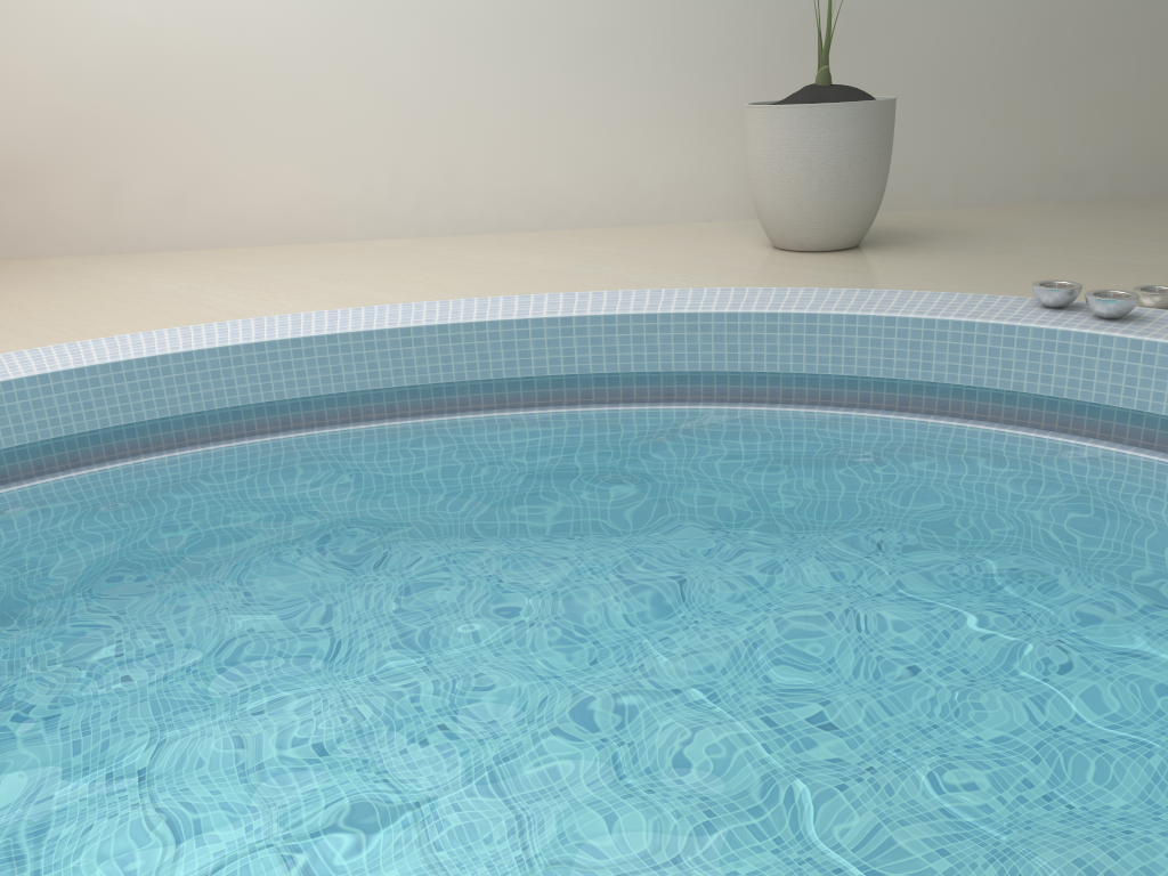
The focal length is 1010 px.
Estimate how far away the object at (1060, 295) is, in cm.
306.8
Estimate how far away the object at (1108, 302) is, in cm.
291.5
